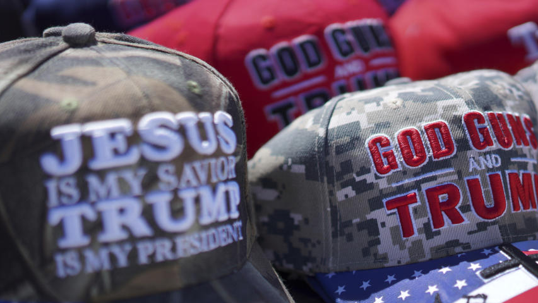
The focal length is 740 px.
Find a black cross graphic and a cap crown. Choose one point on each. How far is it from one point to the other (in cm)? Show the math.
Black cross graphic: pixel (533, 270), depth ≈ 41.2 cm
Cap crown: pixel (401, 174), depth ≈ 43.5 cm
Difference across the image ≈ 8.9 cm
Depth difference = 43.5 - 41.2 = 2.3 cm
Straight-line distance = sqrt(difference across the image^2 + depth difference^2) = sqrt(8.9^2 + 2.3^2) = 9.2 cm
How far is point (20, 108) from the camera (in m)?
0.356
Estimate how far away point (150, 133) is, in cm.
36.7
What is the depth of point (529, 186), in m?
0.462
